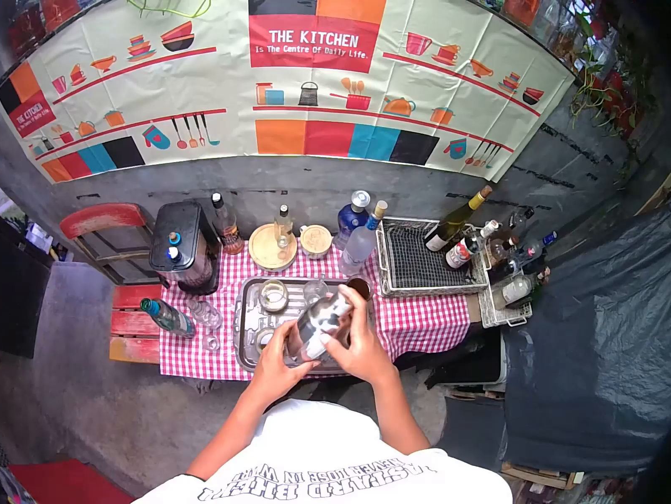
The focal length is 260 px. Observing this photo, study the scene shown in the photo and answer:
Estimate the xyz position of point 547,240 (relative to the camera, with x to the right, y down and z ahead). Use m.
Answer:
(0.799, -0.044, 0.722)

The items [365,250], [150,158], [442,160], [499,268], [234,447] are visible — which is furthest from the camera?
[499,268]

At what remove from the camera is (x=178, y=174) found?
0.59m

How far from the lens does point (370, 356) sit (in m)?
0.36

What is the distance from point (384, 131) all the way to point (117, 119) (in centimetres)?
62.4

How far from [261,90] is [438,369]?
1.58m

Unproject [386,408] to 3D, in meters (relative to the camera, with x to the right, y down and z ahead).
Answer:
(0.087, 0.249, 0.356)

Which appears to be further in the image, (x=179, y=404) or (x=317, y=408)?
(x=179, y=404)

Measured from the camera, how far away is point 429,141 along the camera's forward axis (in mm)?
567

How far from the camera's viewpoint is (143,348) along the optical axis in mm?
863

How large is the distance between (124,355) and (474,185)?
5.111 ft

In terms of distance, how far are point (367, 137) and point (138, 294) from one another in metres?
1.21

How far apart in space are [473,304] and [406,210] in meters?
0.45

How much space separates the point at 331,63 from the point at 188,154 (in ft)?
1.30

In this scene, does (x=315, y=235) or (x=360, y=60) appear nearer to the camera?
(x=360, y=60)

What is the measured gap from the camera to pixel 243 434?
0.32m

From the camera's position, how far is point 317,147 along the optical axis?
0.57 m

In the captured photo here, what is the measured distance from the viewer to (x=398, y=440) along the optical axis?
1.109 ft

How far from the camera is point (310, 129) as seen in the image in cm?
52.0

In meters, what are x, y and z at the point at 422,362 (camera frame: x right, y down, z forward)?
(0.522, 0.641, 1.367)

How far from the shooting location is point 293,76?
39.4cm

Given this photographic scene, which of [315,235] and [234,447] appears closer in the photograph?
[234,447]

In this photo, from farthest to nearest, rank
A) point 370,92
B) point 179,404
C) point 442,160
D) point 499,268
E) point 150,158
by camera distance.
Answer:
point 179,404, point 499,268, point 442,160, point 150,158, point 370,92
